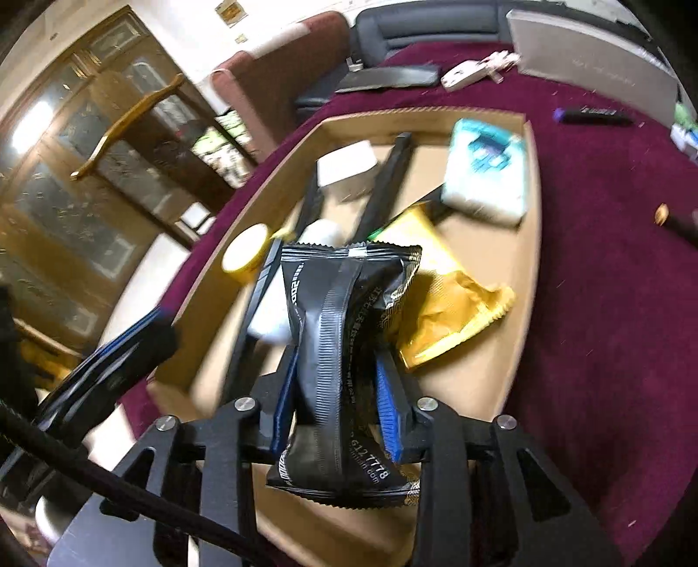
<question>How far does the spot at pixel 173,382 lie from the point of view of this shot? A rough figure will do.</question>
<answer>0.17 meters</answer>
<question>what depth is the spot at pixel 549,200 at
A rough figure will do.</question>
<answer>0.14 meters</answer>
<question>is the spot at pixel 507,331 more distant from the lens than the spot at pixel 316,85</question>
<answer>no</answer>
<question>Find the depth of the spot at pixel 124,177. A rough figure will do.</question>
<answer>1.88 meters</answer>
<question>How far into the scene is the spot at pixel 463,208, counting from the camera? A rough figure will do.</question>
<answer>0.15 meters</answer>
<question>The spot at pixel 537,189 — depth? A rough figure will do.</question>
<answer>0.11 meters</answer>
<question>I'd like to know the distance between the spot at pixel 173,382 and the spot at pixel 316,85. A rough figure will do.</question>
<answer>1.39 meters</answer>
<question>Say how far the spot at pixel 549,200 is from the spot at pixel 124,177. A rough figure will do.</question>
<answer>3.02 meters</answer>
